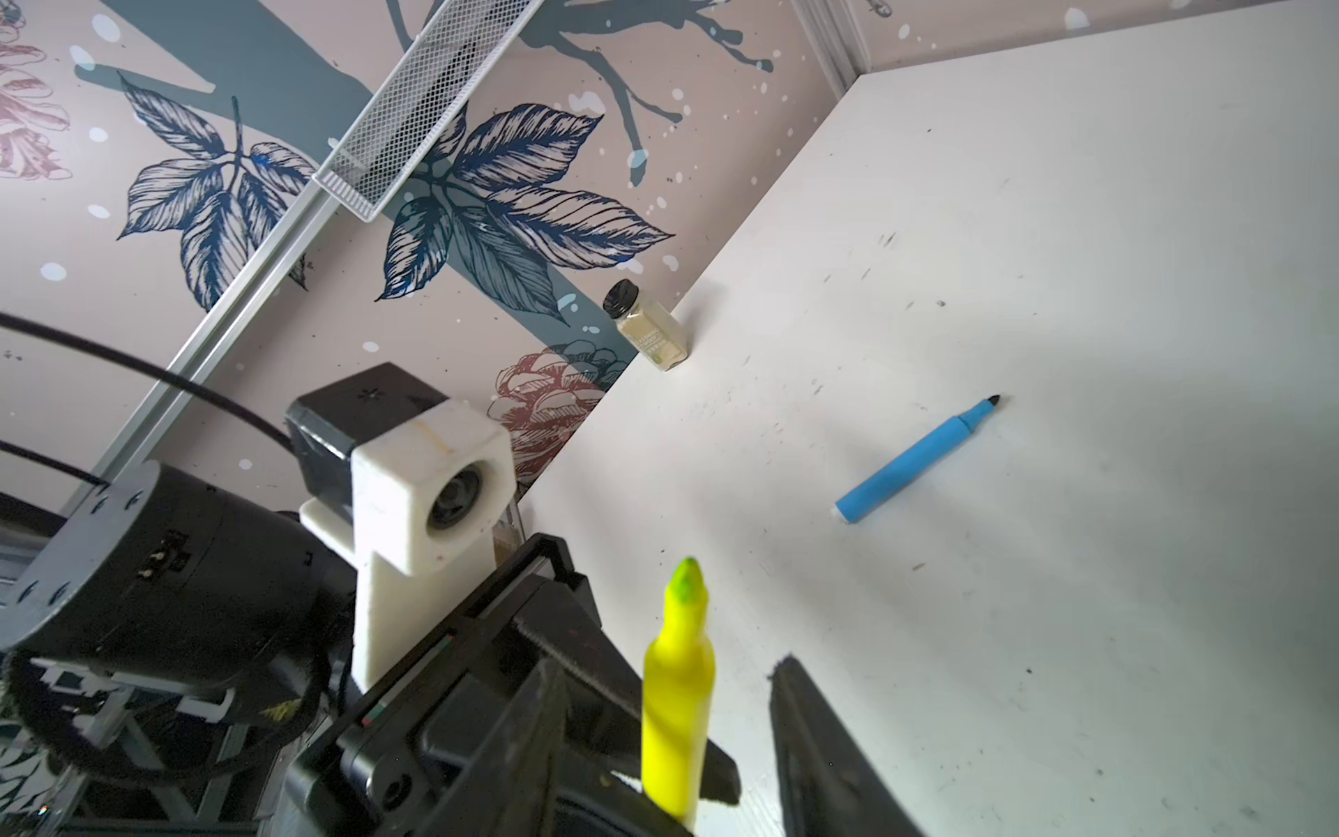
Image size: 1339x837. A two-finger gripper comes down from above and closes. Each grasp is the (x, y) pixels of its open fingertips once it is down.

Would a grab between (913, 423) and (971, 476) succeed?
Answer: Yes

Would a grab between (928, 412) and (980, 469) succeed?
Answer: Yes

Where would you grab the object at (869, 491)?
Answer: [[902, 446], [934, 485]]

